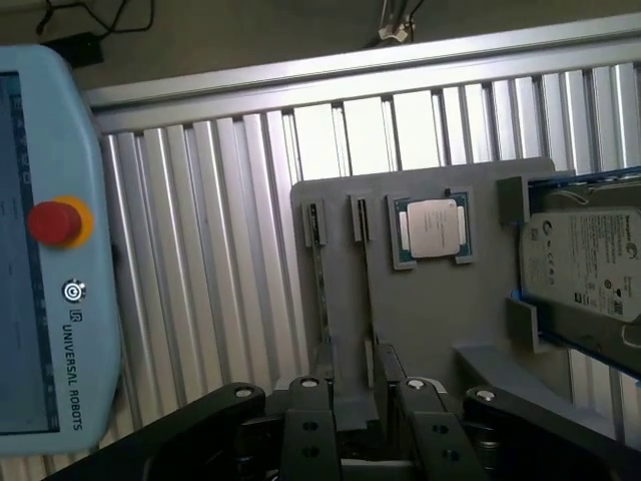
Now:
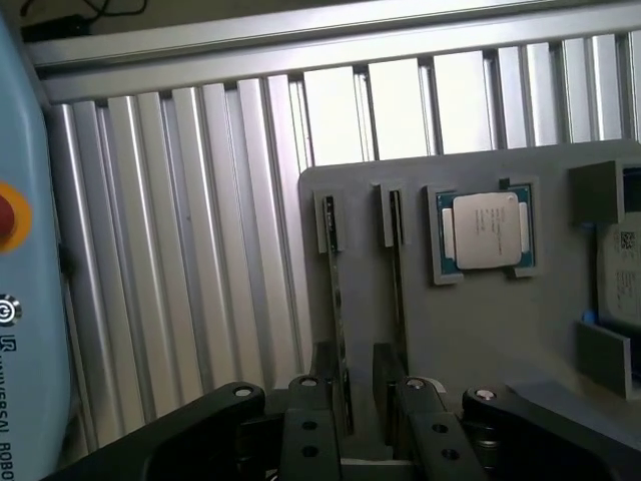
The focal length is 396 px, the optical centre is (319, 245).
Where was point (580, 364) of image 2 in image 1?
[509, 330]
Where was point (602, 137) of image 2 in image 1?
[524, 155]
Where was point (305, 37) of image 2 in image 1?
[295, 81]
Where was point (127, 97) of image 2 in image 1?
[158, 129]
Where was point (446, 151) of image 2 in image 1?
[403, 167]
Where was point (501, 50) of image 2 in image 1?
[445, 89]
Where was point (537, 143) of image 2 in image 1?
[474, 160]
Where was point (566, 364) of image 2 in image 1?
[499, 330]
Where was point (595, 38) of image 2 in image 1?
[517, 80]
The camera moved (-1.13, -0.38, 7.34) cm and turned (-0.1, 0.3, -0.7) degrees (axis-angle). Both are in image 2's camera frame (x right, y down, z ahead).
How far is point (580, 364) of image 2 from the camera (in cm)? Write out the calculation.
In image 1: (509, 330)
Lens distortion: small
Corrected for the turn = (509, 330) rotated by (0.1, -0.3, 0.7) degrees = (505, 331)
Shift in x = 505 − 580 = -75 px
Pixels from centre = 505 − 319 = 186 px
Depth = (focal length × move right − pixels from centre × move ahead) / shift = (396 × (-1.13) − 186 × 7.34) / (-75) = (-447.48 − 1365.24) / (-75) = -1812.72 / (-75) = 24.2 cm
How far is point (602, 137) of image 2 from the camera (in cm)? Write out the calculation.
In image 1: (524, 155)
Lens distortion: small
Corrected for the turn = (524, 155) rotated by (0.1, -0.3, 0.7) degrees = (523, 157)
Shift in x = 523 − 602 = -79 px
Pixels from centre = 523 − 319 = 204 px
Depth = (focal length × move right − pixels from centre × move ahead) / shift = (396 × (-1.13) − 204 × 7.34) / (-79) = (-447.48 − 1497.36) / (-79) = -1944.84 / (-79) = 24.6 cm
